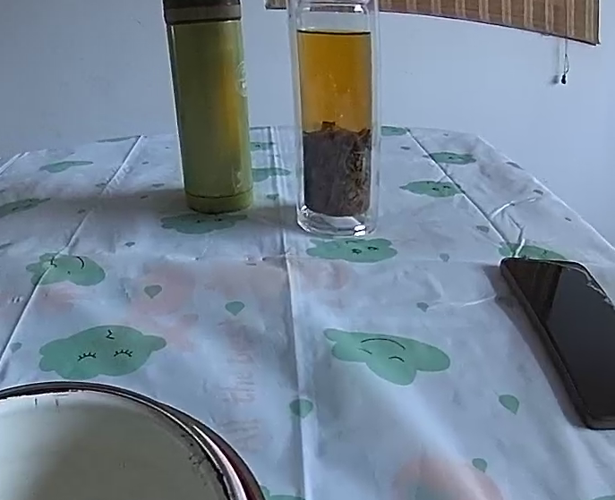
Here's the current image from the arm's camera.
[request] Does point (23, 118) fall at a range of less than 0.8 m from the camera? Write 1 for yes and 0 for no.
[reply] 0
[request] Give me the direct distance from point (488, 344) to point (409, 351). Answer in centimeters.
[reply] About 5 cm
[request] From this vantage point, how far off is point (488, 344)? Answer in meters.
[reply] About 0.31 m
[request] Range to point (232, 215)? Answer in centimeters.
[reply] About 45 cm
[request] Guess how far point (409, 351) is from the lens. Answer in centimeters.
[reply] About 30 cm
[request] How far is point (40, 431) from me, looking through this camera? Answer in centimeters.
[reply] About 14 cm
